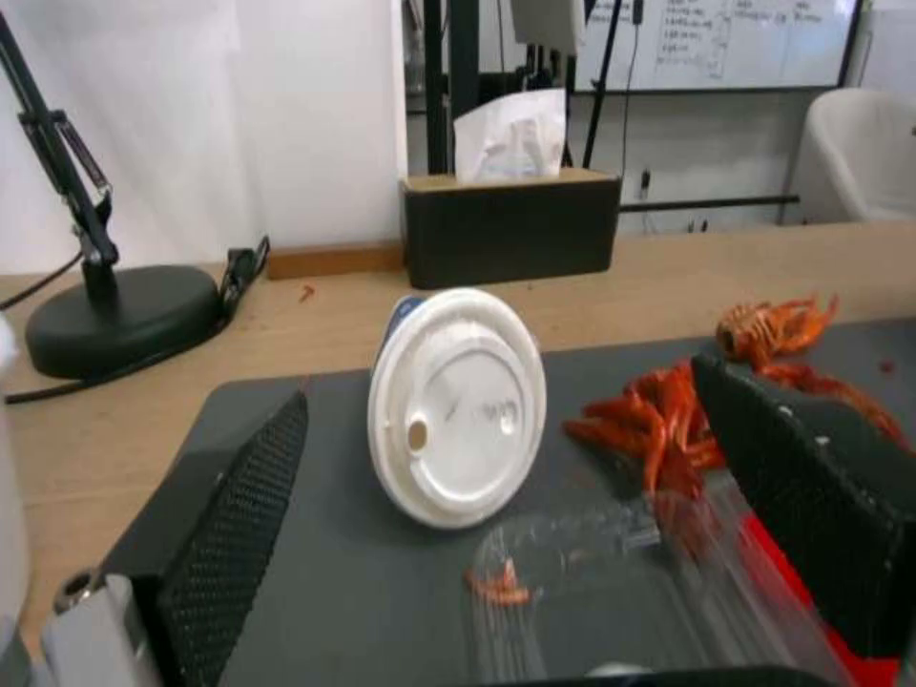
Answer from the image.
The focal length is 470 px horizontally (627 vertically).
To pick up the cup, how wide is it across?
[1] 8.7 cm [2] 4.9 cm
[1] 8.7 cm
